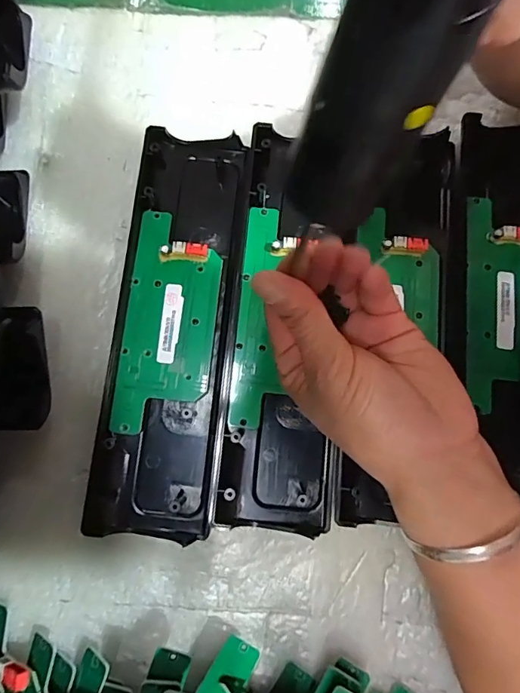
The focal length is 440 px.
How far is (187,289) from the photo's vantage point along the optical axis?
0.27 metres

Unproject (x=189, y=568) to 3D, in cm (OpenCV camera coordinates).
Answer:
(-4.0, 12.7, 26.0)

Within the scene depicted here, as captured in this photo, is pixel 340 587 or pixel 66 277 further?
pixel 66 277

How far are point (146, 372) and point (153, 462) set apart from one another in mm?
54

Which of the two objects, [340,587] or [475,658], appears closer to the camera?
[475,658]

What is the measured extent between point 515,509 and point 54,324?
271mm

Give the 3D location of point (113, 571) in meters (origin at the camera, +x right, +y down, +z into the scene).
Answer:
(-0.083, 0.128, 0.258)

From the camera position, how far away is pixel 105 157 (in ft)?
0.97

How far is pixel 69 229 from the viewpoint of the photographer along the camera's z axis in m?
0.29

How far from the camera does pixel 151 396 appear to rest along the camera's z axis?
0.26 metres

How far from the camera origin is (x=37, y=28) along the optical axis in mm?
306

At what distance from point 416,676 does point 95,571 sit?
0.19 m

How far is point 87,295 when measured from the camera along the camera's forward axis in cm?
28.5

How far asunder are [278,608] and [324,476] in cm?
7.8

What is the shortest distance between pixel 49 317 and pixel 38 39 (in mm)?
202

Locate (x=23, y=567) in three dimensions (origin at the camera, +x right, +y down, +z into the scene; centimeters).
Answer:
(-13.6, 12.6, 25.9)

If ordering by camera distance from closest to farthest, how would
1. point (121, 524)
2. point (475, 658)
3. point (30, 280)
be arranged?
point (475, 658), point (121, 524), point (30, 280)

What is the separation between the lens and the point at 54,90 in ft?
0.99

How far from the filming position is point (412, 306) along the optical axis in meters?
0.28

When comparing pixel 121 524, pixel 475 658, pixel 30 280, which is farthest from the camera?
pixel 30 280

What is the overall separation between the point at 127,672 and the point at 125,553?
2.43 inches

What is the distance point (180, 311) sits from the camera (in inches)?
10.71
